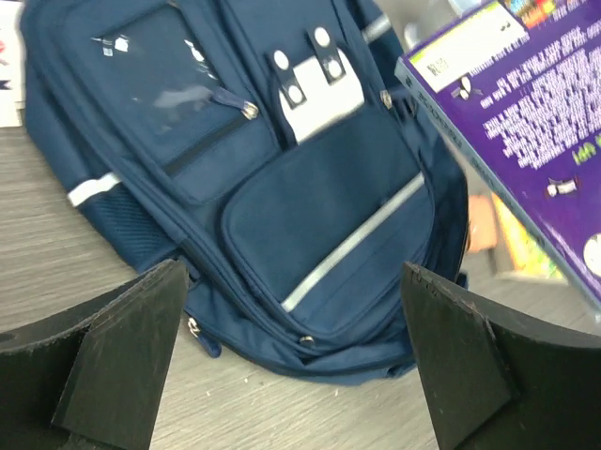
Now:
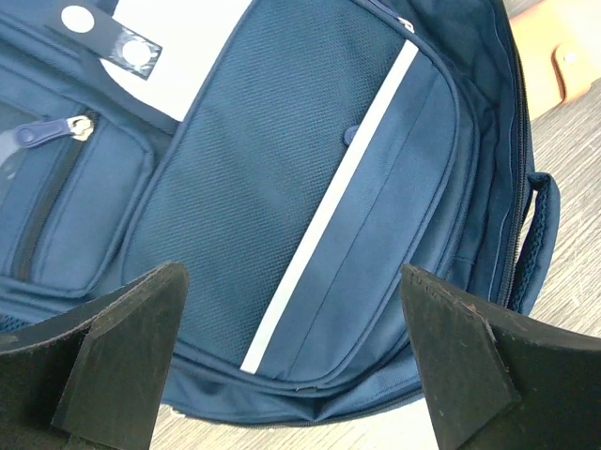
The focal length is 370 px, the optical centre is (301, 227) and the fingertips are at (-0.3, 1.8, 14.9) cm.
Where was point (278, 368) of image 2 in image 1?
[303, 315]
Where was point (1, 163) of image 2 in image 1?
[196, 99]
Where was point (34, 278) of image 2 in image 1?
[175, 176]
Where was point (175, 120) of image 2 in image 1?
[295, 141]
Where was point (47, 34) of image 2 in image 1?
[262, 56]
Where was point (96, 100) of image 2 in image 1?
[262, 103]
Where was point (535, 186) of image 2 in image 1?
[457, 278]
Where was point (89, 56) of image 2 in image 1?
[276, 81]
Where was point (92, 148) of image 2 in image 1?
[249, 126]
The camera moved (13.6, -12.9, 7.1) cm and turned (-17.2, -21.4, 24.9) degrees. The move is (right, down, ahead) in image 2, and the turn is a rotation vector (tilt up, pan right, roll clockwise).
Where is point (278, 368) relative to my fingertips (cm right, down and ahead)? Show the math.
Match in image 1: (303, 315)
Lens distortion: small
With the camera's turn undone = (303, 315) rotated by (17.2, 21.4, -24.9) degrees = (459, 166)
Parallax in y = 166 - 368 = -202 px
Pixels from centre = 166 - 227 = -61 px
Depth = (focal length * move down - pixels from centre * move ahead) / parallax = (370 * (-12.9) - (-61) * 7.1) / (-202) = (-4773 - (-433.1)) / (-202) = -4339.9 / (-202) = 21.5 cm
Right of the camera = (x - centre x) * depth / focal length = (278 - 301) * 21.5 / 370 = -1.3 cm
Down from the camera = (y - centre y) * depth / focal length = (368 - 227) * 21.5 / 370 = 8.2 cm
Offset = (right, down, depth) - fingertips = (-1.3, 8.2, 21.5) - (-0.3, 1.8, 14.9) = (-1.0, 6.4, 6.6) cm
Would closing now pinch that exact spot? no
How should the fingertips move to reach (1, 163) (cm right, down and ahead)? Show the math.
Match in image 1: (196, 99)
Lens distortion: small
With the camera's turn undone = (196, 99) rotated by (17.2, 21.4, -24.9) degrees = (256, 7)
Parallax in x = 256 - 1 = 255 px
Pixels from centre = 256 - 301 = -45 px
Depth = (focal length * move right - pixels from centre * move ahead) / parallax = (370 * 13.6 - (-45) * 7.1) / 255 = (5032 - (-319.5)) / 255 = 5351.5 / 255 = 21.0 cm
Right of the camera: about -17.3 cm
Down from the camera: about -3.7 cm
Offset = (right, down, depth) - fingertips = (-17.3, -3.7, 21.0) - (-0.3, 1.8, 14.9) = (-17.0, -5.5, 6.1) cm
Would closing now pinch that exact spot? no
